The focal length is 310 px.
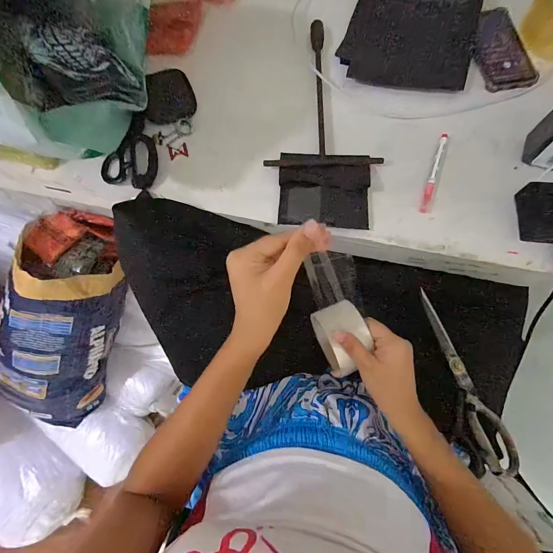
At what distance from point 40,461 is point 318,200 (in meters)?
1.280

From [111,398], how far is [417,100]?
1.235 m

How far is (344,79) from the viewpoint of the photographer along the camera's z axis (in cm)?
53.5

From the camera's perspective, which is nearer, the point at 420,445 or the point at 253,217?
the point at 420,445

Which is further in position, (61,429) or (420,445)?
(61,429)

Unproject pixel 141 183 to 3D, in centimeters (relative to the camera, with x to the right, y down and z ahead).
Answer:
(-21.5, -14.9, 49.8)

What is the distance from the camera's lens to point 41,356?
809mm

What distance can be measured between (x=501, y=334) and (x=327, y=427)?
1.098ft

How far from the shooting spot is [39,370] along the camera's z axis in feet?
2.716

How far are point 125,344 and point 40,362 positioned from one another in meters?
0.325

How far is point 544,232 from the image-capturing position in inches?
16.80

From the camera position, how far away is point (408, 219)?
0.459 meters

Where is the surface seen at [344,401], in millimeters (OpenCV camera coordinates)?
(82, 150, 375)

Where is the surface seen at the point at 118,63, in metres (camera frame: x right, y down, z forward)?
(-0.238, -0.320, 0.469)

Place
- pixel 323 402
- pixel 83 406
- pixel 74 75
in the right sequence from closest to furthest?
pixel 323 402, pixel 74 75, pixel 83 406

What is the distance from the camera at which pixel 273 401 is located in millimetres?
387

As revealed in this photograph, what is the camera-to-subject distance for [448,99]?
0.507m

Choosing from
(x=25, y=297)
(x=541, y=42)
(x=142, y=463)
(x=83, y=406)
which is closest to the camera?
(x=142, y=463)

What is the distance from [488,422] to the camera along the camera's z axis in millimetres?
408

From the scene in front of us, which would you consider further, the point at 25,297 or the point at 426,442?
the point at 25,297

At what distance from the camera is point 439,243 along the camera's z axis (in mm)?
446

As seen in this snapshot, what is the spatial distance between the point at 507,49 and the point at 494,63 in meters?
0.032

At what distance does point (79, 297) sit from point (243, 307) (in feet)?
2.144
